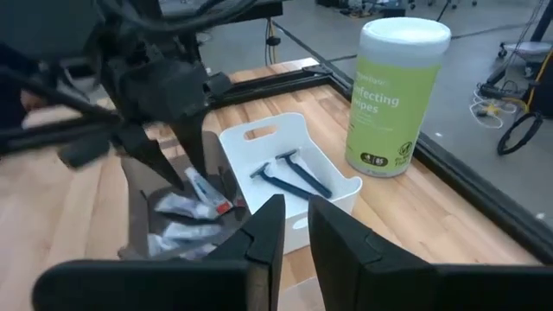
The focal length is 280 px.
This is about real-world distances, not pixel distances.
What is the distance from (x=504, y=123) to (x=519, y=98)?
0.313 meters

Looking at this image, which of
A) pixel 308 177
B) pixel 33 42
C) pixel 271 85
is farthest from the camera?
pixel 271 85

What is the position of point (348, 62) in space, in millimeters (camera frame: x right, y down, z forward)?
(787, -997, 2946)

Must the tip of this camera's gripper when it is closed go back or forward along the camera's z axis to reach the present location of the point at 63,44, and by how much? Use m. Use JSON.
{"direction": "forward", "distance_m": 0.069}

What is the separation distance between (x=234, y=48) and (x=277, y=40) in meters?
2.296

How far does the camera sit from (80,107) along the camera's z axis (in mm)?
547

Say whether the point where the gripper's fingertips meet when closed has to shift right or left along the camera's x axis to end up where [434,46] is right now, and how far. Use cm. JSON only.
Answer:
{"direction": "right", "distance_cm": 17.3}

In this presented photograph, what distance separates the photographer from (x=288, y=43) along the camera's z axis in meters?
3.514

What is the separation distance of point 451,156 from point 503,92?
2.301 m

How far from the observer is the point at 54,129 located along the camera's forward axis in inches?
23.04

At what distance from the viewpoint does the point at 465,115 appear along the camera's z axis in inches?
81.17

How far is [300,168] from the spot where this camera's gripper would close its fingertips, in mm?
349

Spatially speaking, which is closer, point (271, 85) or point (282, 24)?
point (271, 85)

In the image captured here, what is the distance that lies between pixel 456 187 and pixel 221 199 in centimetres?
35.1

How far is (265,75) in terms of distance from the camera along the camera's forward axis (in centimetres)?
75.4

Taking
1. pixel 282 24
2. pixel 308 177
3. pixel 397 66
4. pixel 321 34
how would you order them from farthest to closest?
pixel 282 24, pixel 321 34, pixel 308 177, pixel 397 66

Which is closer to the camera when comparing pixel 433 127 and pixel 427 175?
pixel 427 175

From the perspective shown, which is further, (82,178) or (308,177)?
(82,178)

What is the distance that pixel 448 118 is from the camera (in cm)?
204.3

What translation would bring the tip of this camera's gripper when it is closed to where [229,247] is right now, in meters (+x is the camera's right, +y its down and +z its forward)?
(-0.021, 0.002, -0.045)

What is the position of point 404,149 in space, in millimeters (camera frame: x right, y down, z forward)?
(193, -12, 411)

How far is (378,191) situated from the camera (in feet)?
1.395

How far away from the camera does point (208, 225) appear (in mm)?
382

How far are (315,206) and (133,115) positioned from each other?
0.748 ft

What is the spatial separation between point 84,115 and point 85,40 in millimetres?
456

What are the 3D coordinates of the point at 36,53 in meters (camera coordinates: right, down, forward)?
(-0.150, -0.065, 0.175)

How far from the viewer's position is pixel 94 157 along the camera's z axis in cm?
23.4
